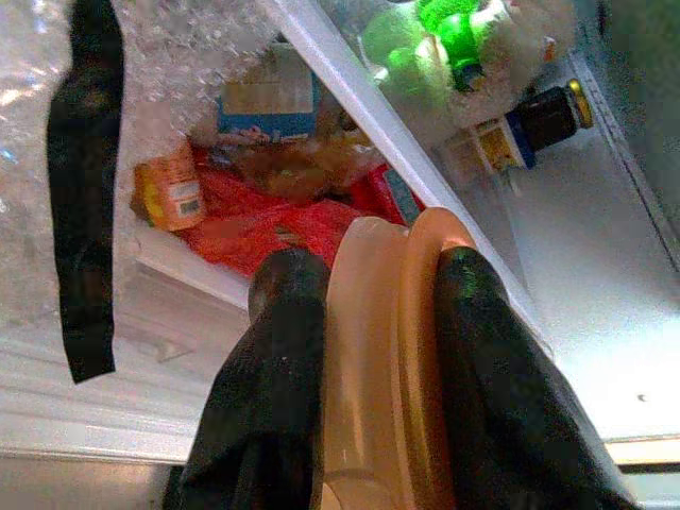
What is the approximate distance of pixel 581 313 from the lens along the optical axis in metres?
0.480

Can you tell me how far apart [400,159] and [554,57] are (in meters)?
0.362

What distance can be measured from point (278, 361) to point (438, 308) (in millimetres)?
29

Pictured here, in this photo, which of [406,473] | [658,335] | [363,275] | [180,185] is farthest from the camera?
[658,335]

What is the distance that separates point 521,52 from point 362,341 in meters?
0.496

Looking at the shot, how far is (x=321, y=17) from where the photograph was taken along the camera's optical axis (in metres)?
0.195

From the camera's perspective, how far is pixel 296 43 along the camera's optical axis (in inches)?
6.98

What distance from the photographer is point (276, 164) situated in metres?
0.395

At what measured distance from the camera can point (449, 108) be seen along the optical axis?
0.460m

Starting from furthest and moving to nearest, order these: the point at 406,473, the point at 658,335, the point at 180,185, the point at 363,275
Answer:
the point at 658,335
the point at 180,185
the point at 363,275
the point at 406,473

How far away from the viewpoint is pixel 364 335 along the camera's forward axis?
7.1 cm

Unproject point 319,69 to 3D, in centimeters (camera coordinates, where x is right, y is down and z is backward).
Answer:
(-1.2, -8.3, -19.1)

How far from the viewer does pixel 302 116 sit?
365 mm

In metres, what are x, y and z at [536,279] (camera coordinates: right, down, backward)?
(0.227, 0.028, -0.514)

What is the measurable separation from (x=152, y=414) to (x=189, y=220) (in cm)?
37.4

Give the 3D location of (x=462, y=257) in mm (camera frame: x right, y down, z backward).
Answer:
(22, 0, -82)

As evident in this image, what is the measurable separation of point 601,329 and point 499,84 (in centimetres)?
28.8

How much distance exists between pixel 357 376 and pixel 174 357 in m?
0.577

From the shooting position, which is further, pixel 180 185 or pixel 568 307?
pixel 568 307

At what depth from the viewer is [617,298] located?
1.529 ft

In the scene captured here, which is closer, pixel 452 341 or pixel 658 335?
pixel 452 341

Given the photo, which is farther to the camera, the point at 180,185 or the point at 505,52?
the point at 505,52

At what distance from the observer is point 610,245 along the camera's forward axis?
1.607 feet
